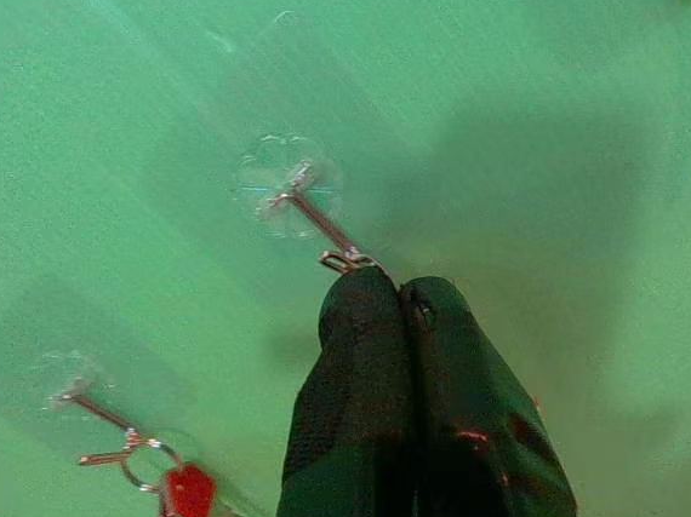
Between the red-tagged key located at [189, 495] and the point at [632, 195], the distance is 15 centimetres.
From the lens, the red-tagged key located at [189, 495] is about 15 centimetres away.
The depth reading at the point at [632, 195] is 11 centimetres.
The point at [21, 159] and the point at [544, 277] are 12 centimetres apart.
